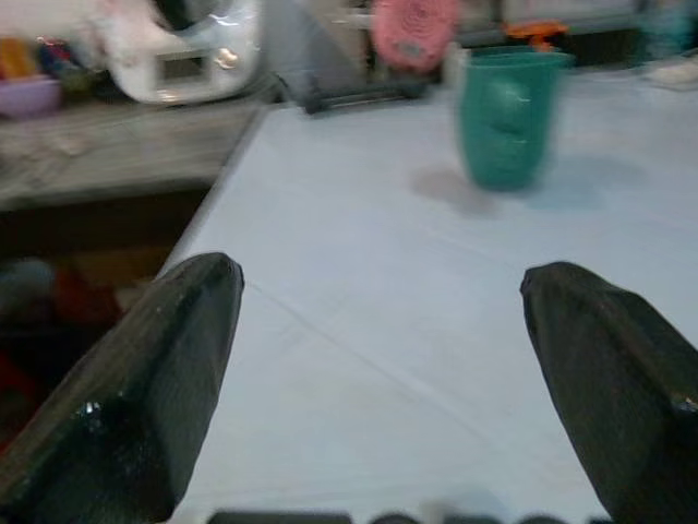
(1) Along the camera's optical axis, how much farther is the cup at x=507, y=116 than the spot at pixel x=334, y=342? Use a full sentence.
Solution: With the spot at pixel x=334, y=342 set to zero depth, the cup at x=507, y=116 sits at 9.2 centimeters.
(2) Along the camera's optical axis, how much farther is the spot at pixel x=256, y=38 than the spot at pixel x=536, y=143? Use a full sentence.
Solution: With the spot at pixel x=536, y=143 set to zero depth, the spot at pixel x=256, y=38 sits at 50.6 centimeters.
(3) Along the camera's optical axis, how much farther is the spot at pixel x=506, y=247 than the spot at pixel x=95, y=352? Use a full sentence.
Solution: With the spot at pixel x=95, y=352 set to zero depth, the spot at pixel x=506, y=247 sits at 21.1 centimeters.
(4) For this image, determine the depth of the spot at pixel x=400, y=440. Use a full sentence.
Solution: Judging by eye, the spot at pixel x=400, y=440 is 16.1 centimeters from the camera.
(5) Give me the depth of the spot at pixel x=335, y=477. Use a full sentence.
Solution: Looking through the camera, the spot at pixel x=335, y=477 is about 15.0 centimeters away.
